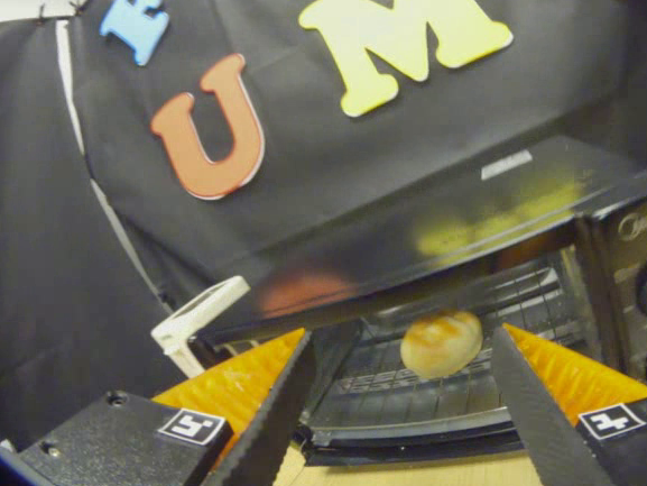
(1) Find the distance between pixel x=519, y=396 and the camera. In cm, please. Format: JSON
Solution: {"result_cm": 9.8}
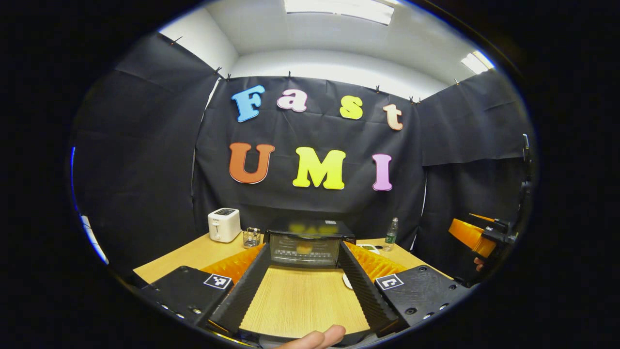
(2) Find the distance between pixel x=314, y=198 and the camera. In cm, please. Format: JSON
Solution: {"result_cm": 91.1}
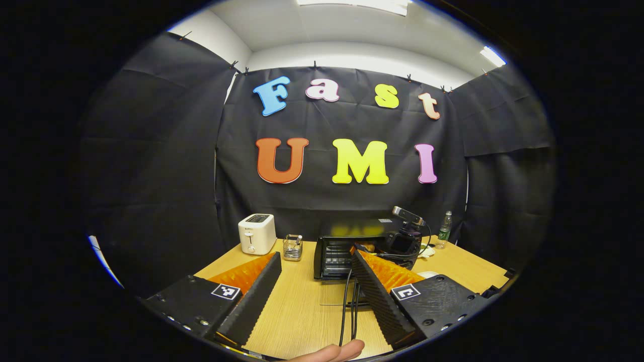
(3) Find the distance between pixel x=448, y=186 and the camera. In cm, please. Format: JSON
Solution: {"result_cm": 79.9}
